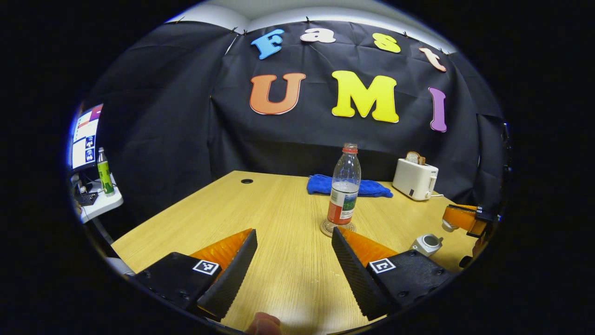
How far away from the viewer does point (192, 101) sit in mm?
564

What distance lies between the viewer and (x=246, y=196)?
0.479 m

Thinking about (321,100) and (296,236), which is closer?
(296,236)

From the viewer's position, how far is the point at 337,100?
25.52 inches

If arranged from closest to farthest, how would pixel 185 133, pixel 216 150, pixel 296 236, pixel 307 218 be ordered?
pixel 296 236
pixel 307 218
pixel 185 133
pixel 216 150

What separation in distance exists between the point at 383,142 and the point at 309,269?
717mm

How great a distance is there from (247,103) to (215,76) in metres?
0.342

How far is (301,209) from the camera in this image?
16.55 inches

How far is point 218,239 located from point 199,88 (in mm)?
850

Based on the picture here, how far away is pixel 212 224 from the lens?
0.984ft

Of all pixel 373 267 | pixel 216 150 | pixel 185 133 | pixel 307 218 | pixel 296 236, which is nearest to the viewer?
pixel 373 267

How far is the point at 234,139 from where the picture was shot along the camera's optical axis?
75.7 centimetres

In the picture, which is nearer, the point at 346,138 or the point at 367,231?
the point at 367,231

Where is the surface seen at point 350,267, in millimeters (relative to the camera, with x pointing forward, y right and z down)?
(83, 40, 80)

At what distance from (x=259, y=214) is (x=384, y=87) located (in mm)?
886

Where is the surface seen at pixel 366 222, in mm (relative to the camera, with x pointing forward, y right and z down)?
(348, 190, 155)

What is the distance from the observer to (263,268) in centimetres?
19.8

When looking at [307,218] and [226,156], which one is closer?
[307,218]

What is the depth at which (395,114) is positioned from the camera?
23.77 inches

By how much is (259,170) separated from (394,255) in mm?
770

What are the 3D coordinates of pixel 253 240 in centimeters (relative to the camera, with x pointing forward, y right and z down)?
(12.7, -4.2, 7.7)

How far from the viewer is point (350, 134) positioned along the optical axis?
0.671 m

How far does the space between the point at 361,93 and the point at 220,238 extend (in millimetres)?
863
